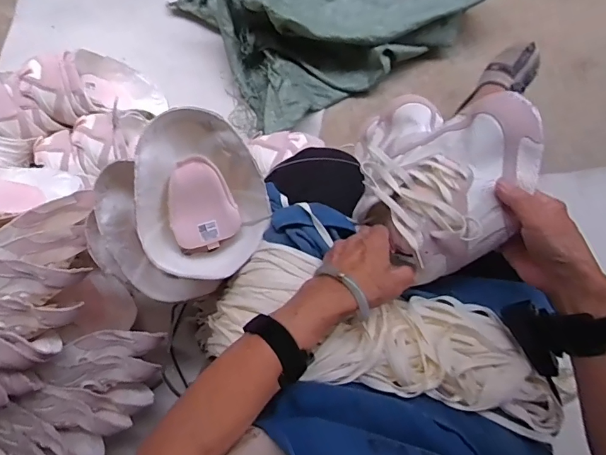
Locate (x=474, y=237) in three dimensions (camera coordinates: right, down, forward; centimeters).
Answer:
(16.9, 1.0, 45.8)

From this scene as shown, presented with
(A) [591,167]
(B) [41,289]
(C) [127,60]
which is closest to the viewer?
(B) [41,289]

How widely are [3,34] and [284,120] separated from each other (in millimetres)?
769

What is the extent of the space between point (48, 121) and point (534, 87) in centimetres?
109.0

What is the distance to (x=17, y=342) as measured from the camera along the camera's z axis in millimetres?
534

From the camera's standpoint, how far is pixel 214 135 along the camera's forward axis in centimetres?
47.9

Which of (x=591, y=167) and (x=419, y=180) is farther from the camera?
(x=591, y=167)

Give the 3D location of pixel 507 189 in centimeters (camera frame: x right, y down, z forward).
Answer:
(19.6, -3.8, 44.8)

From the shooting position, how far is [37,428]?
2.078 feet

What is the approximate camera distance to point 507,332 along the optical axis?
48.8cm

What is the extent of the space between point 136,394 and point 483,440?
22.26 inches

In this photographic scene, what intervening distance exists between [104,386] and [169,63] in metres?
0.721

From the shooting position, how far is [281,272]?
0.481m

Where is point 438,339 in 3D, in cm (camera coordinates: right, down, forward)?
(14.2, 12.0, 48.4)

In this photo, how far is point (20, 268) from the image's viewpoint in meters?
0.534

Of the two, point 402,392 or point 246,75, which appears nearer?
point 402,392

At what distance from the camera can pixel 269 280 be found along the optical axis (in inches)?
18.95

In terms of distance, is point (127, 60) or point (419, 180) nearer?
point (419, 180)

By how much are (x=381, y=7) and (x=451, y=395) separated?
2.643 ft

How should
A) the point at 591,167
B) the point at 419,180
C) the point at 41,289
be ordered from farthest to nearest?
the point at 591,167 → the point at 41,289 → the point at 419,180

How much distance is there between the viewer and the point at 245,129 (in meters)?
0.933

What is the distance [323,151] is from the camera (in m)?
0.583

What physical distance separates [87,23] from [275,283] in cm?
87.8
